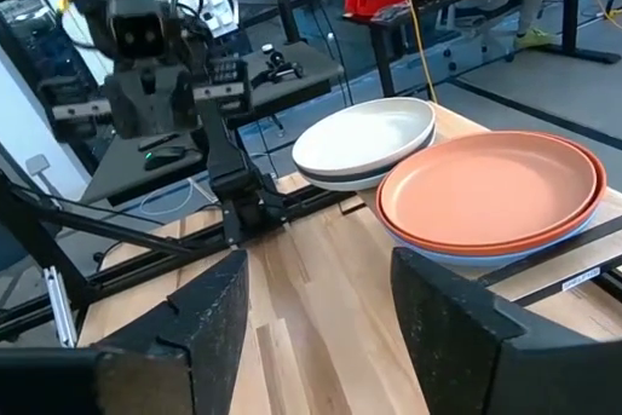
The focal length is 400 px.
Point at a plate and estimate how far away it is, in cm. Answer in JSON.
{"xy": [372, 132], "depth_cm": 57.7}
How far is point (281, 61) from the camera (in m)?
1.163
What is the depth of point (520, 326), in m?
0.064
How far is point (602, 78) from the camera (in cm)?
244.8
